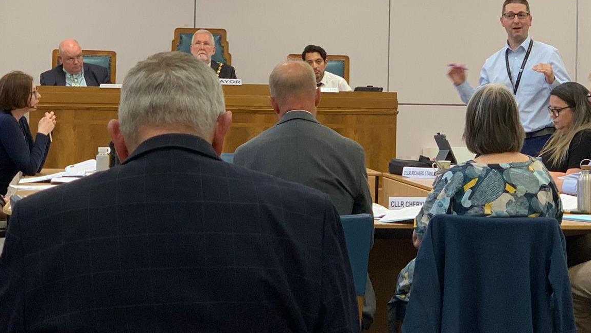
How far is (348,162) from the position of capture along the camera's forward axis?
3439 mm

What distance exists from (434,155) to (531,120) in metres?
2.76

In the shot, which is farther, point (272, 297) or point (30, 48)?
point (30, 48)

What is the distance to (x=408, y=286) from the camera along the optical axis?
325cm

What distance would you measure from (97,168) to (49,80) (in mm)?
3373

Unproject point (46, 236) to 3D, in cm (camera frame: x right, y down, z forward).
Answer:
(-37, 11, 141)

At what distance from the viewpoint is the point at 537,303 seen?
2940 millimetres

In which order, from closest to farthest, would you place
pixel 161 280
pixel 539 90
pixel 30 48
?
pixel 161 280, pixel 539 90, pixel 30 48

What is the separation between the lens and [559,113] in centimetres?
495

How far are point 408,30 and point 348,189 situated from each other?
6226mm

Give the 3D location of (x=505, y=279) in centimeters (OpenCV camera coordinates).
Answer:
(65, 35, 290)

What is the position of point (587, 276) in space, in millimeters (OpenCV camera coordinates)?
(1121, 419, 3582)

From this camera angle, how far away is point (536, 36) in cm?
940

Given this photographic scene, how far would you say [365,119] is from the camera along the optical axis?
677 cm

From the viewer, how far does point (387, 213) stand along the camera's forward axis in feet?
13.1

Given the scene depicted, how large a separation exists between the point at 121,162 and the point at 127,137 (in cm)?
4

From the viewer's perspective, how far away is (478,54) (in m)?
9.45

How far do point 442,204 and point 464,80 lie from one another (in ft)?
10.00

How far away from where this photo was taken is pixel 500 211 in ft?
9.80

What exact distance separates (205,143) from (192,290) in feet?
0.80

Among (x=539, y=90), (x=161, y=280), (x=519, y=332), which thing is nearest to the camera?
(x=161, y=280)

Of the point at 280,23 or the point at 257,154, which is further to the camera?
the point at 280,23

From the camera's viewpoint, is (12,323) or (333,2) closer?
(12,323)
